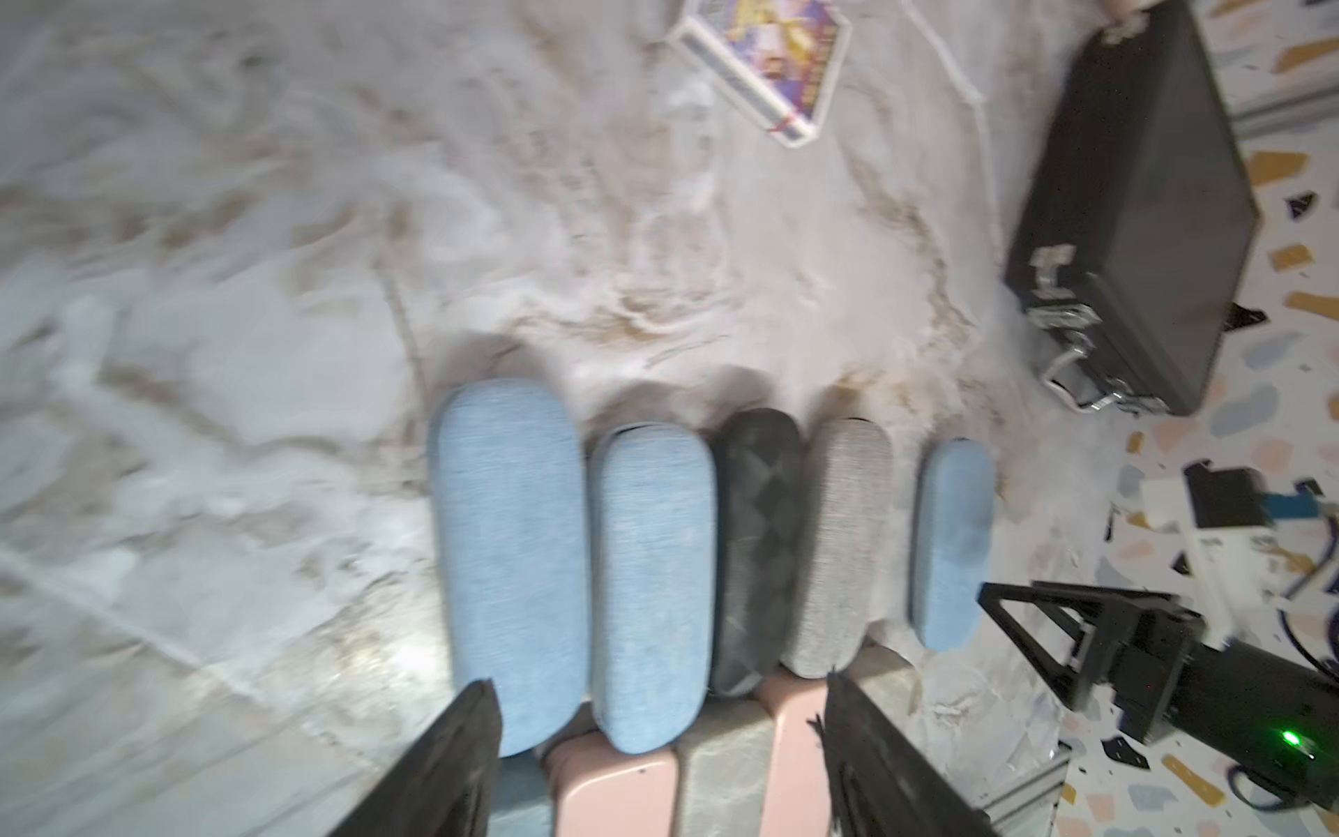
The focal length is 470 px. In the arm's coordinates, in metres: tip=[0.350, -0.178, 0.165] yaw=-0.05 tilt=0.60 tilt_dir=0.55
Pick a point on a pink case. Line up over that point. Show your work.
Pink case: pixel (616, 792)
Spot straight below the gripper: (523, 524)
Offset right in the image ≈ 0.042 m
Offset up in the image ≈ -0.140 m
Image right, in the arm's axes = (cos(yaw), sin(yaw)) = (cos(-0.05), sin(-0.05)) = (0.999, -0.050)
Image up, in the arm's axes = (-sin(yaw), cos(yaw)) = (0.050, 0.999)
Move = offset right * image right + offset up * image up = 0.042 * (0.999, -0.050) + (-0.140) * (0.050, 0.999) = (0.035, -0.142) m
New position = tip + move = (0.350, -0.178) + (0.035, -0.142) = (0.385, -0.320) m
Length of the move = sqrt(0.035^2 + (-0.142)^2) = 0.146 m
Lined up already (within 0.02 m)? 0.146 >= 0.02, so no
